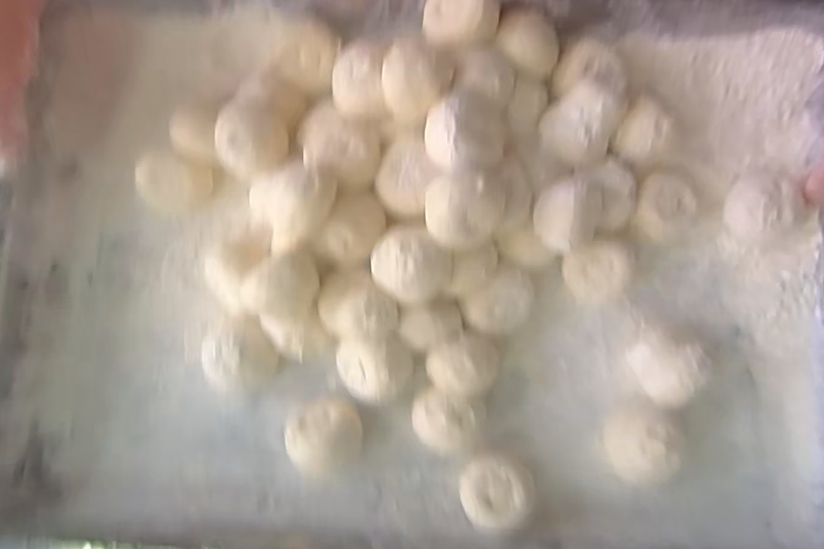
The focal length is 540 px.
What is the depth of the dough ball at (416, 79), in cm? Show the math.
Edges: (412, 36), (412, 122)
Actual span ≈ 5.6 cm
Span in the image = 122 − 36 = 86 px
Depth = focal length × actual span / span in the image = 540 × 5.6 / 86 = 35.2 cm
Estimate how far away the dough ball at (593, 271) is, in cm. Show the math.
Edges: (561, 270), (634, 270)
Actual span ≈ 5.1 cm
Span in the image = 634 − 561 = 73 px
Depth = focal length × actual span / span in the image = 540 × 5.1 / 73 = 37.7 cm
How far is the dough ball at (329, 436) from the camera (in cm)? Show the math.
Edges: (324, 396), (324, 476)
Actual span ≈ 5.3 cm
Span in the image = 476 − 396 = 80 px
Depth = focal length × actual span / span in the image = 540 × 5.3 / 80 = 35.8 cm
